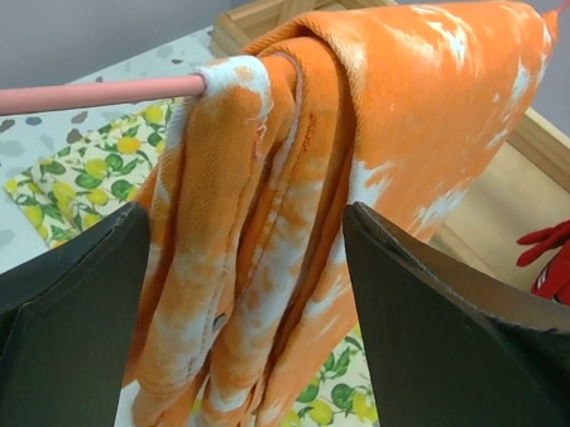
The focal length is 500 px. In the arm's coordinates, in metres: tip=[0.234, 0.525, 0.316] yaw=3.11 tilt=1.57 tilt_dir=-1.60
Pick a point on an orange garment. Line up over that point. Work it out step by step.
Orange garment: pixel (381, 108)
Spot straight below the gripper: (244, 214)
Error right in the image ≈ 0.036 m
Error up in the image ≈ 0.022 m
Image right, in the arm's axes = (cos(yaw), sin(yaw)) = (cos(3.11), sin(3.11)) = (-1.000, 0.032)
Image up, in the arm's axes = (-sin(yaw), cos(yaw)) = (-0.032, -1.000)
Move = error right × image right + error up × image up = 0.036 × (-1.000, 0.032) + 0.022 × (-0.032, -1.000) = (-0.037, -0.021) m
Goal = tip + move = (0.234, 0.525) + (-0.037, -0.021) = (0.197, 0.504) m
Distance to move = √((-0.037)² + (-0.021)²) = 0.043 m
Already lined up (within 0.02 m)? 0.043 ≥ 0.02, so no
